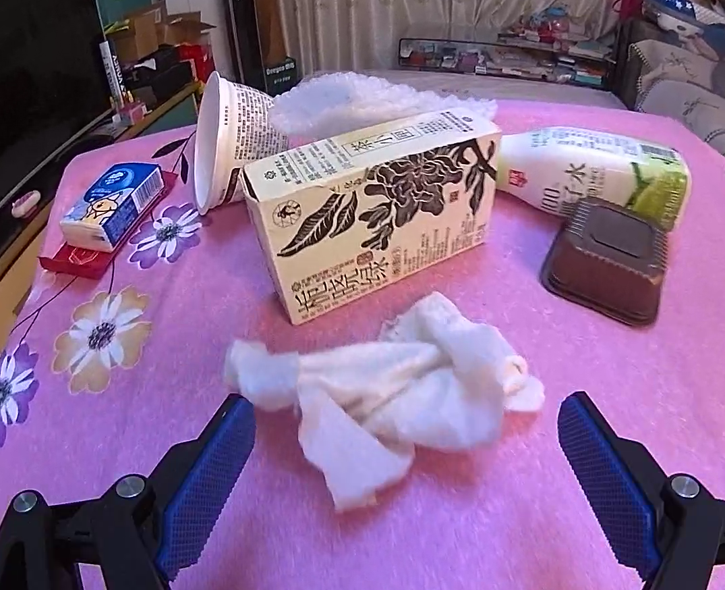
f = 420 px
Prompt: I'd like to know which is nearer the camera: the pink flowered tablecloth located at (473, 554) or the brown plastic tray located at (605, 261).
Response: the pink flowered tablecloth

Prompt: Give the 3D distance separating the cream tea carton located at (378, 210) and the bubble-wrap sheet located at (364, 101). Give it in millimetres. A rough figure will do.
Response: about 49 mm

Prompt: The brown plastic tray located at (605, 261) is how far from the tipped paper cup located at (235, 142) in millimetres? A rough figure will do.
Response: about 207 mm

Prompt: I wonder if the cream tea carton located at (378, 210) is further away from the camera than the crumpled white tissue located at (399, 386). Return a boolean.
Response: true

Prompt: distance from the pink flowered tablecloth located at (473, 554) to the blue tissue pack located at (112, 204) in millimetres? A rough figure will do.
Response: about 285 mm

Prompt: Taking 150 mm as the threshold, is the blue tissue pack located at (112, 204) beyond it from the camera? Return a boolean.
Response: true

